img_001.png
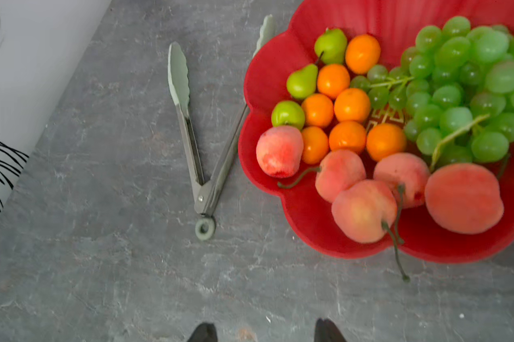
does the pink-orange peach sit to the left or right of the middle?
right

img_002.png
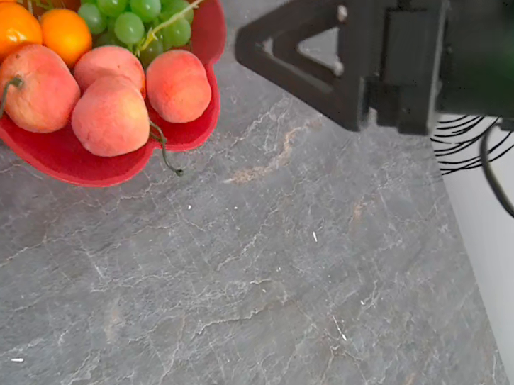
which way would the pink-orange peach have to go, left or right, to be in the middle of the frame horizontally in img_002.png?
right

